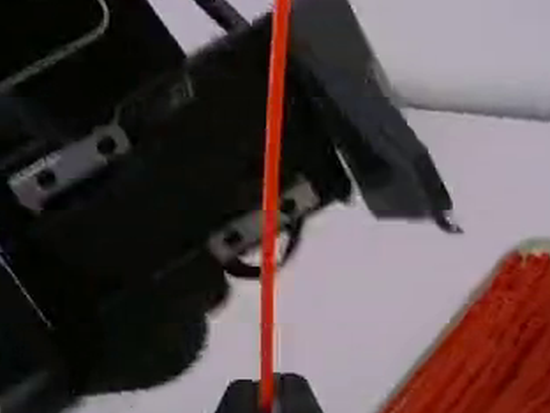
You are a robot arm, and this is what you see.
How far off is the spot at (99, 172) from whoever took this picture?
20.1 cm
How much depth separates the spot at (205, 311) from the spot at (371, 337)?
44.3 cm
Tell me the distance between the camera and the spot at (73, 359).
20.2 cm
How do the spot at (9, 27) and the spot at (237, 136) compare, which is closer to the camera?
the spot at (9, 27)
